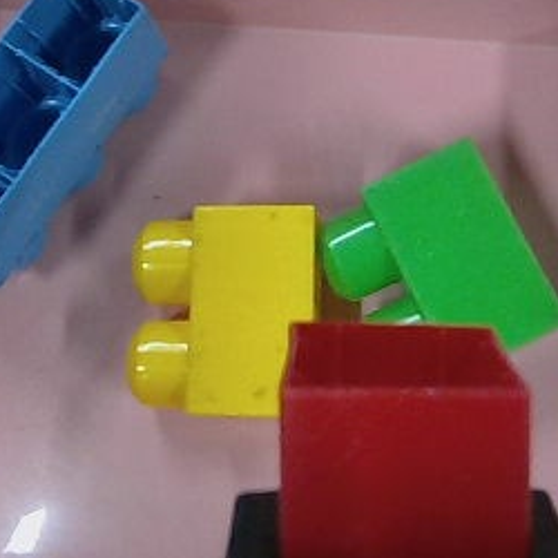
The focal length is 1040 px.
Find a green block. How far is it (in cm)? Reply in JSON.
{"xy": [436, 231], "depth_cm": 31.2}
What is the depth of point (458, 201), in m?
0.314
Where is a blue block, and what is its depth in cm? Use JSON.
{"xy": [10, 148], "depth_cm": 33.2}
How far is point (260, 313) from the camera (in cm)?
30.7
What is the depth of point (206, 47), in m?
0.365
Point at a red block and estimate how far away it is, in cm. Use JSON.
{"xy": [402, 416], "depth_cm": 12.4}
